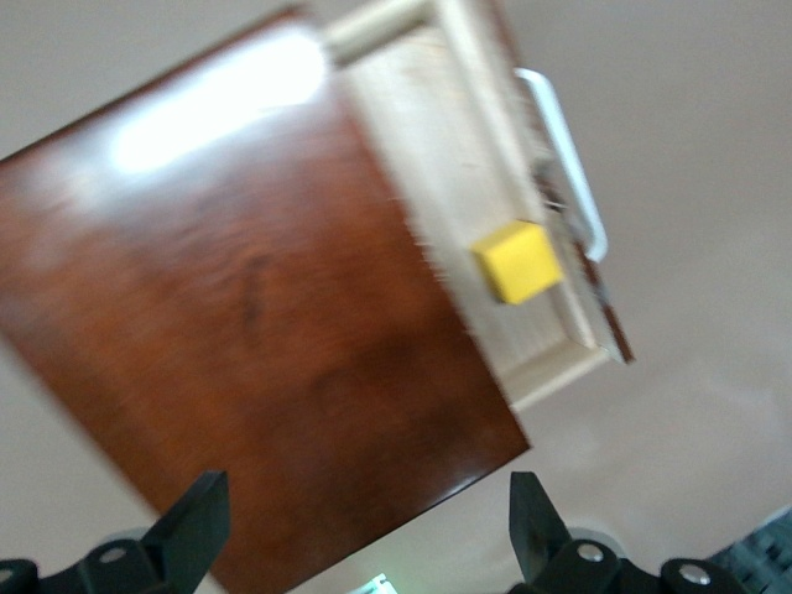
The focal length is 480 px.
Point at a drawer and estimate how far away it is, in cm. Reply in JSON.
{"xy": [458, 161], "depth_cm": 39.0}
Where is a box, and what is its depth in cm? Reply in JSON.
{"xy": [248, 334], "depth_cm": 31.0}
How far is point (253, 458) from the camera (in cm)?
33.2
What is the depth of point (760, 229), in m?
0.600
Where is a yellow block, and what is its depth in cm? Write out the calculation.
Location: (517, 261)
Opposite edges: (501, 227), (535, 295)
Size in the image = √((535 - 501)² + (295 - 227)²) = 76 px
Actual size ≈ 6.2 cm
Distance from the camera = focal length · actual size / size in the image = 480 · 6.2 / 76 = 39.2 cm
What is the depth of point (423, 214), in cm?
39.5
